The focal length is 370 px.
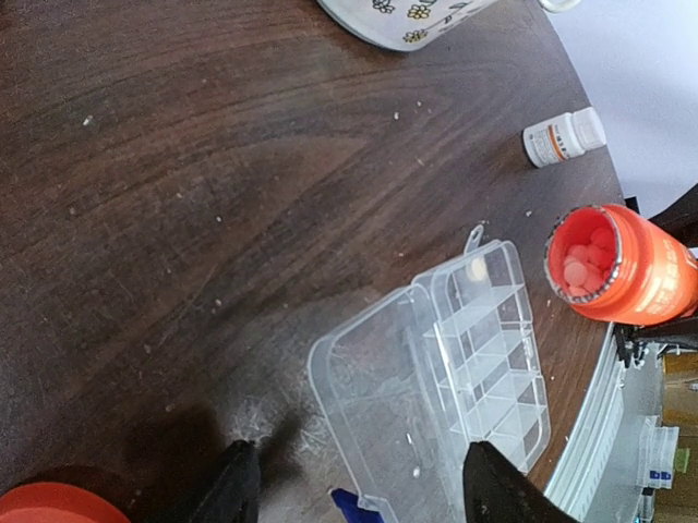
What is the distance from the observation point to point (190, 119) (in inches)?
4.12

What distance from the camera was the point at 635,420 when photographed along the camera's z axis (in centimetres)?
40.9

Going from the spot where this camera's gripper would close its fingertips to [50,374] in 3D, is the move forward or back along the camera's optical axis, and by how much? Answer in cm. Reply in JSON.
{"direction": "back", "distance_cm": 2.0}

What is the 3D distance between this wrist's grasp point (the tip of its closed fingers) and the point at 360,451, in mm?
38

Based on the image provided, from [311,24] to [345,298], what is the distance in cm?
12.2

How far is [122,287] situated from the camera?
0.089 metres

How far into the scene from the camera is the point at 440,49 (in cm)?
19.6

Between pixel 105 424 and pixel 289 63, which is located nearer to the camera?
pixel 105 424

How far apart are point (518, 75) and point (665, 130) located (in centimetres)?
36.5

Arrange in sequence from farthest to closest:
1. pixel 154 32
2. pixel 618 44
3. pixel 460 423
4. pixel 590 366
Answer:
pixel 618 44
pixel 590 366
pixel 460 423
pixel 154 32

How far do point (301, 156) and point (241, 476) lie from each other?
0.107 metres

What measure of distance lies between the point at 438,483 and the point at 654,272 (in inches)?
5.33

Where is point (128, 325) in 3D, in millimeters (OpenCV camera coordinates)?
(-64, 15, 88)

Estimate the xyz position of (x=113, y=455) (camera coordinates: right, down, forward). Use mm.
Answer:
(-69, 52, 79)

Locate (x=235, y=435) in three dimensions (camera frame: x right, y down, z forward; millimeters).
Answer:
(-38, 51, 103)

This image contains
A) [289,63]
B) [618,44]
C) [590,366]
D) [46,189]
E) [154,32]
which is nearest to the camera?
[46,189]

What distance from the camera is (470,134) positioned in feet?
0.653

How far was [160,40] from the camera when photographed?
0.098 m

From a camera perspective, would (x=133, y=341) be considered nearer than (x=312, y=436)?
Yes

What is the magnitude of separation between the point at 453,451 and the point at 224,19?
0.213 meters

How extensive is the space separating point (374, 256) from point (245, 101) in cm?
7.7

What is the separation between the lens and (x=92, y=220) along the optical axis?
8.4 cm

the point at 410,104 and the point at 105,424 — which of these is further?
the point at 410,104

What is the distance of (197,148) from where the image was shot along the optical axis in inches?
4.16

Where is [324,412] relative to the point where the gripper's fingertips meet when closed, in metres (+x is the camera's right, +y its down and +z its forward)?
(-0.013, -0.005, 0.026)

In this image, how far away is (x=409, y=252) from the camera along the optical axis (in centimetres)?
15.6

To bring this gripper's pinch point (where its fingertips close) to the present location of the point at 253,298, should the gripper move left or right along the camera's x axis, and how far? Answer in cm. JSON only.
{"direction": "left", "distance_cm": 3.4}
